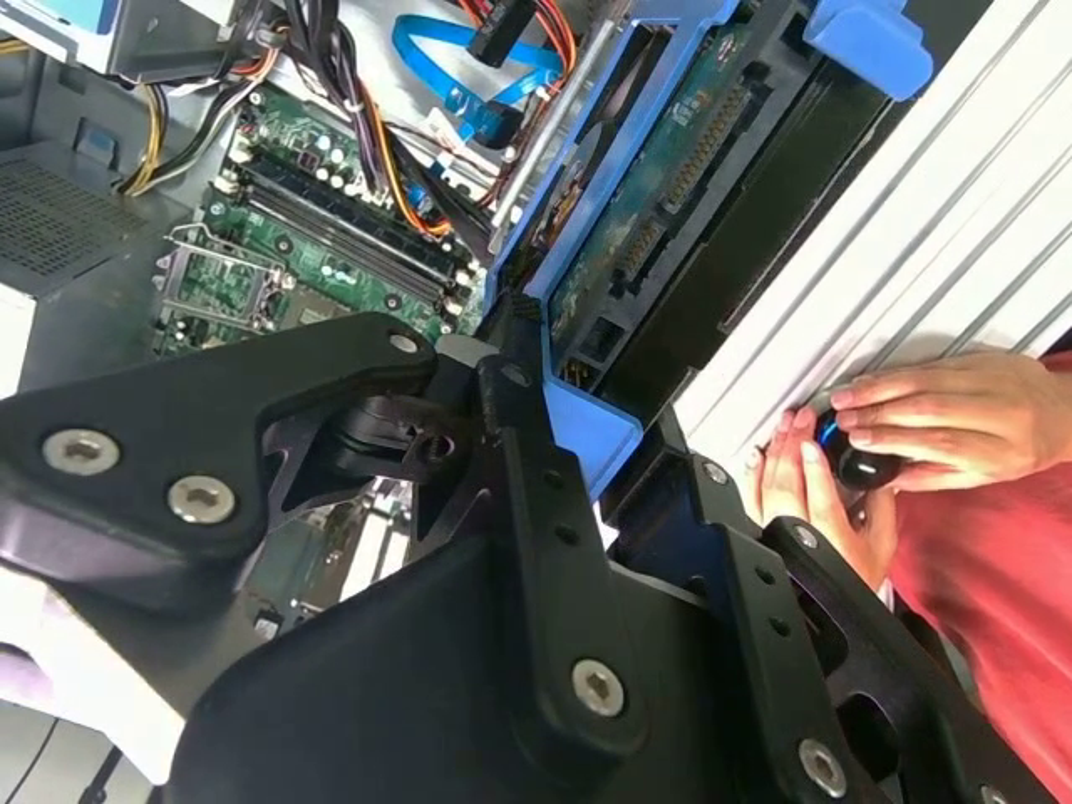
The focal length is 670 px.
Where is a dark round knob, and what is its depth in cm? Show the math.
Pixel: (861, 469)
Edge pixels: (815, 432), (888, 483)
Size in the image = √((888 − 815)² + (483 − 432)²) = 89 px
True size ≈ 5.9 cm
Distance = focal length × true size ÷ size in the image = 670 × 5.9 ÷ 89 = 44.4 cm
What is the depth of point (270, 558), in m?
0.433
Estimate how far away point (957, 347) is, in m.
0.467
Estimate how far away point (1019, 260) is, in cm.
43.4
